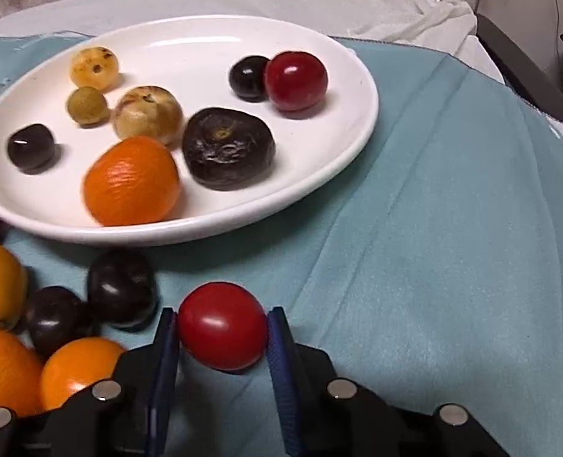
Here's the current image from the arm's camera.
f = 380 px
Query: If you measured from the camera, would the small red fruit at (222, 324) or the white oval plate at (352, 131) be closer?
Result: The small red fruit
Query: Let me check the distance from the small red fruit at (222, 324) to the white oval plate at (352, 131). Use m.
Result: Roughly 0.118 meters
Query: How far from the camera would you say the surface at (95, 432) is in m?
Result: Roughly 0.058 meters
